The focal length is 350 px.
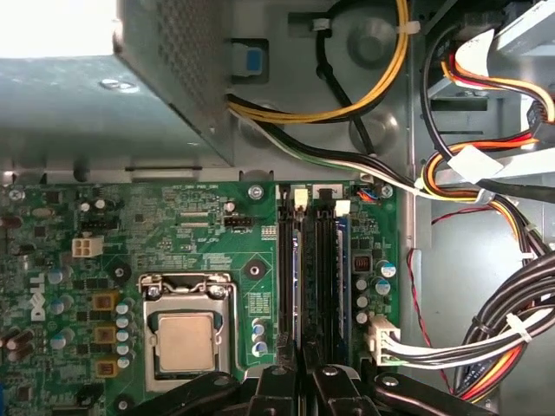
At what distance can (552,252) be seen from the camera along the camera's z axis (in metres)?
0.139

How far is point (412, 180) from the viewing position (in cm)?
18.9

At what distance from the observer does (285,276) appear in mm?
179

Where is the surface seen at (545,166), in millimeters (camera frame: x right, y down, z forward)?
(82, -14, 104)

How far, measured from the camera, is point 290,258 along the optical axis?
0.179 metres

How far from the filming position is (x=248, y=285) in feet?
0.625

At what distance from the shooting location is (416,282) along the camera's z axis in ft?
0.664

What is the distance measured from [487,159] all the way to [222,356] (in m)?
0.156

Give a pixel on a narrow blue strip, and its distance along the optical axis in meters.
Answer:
[297, 278], 0.175 meters

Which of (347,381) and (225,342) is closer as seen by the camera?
(347,381)

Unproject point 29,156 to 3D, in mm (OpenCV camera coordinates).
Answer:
(-110, -25, 152)

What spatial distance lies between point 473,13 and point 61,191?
21.3 cm

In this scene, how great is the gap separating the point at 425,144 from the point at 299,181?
0.250 feet

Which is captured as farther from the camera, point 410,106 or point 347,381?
point 410,106

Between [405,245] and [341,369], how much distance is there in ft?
0.369

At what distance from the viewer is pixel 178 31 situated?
0.083m

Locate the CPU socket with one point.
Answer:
(187, 333)

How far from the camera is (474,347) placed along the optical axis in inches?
5.62

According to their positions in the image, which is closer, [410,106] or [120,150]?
[120,150]
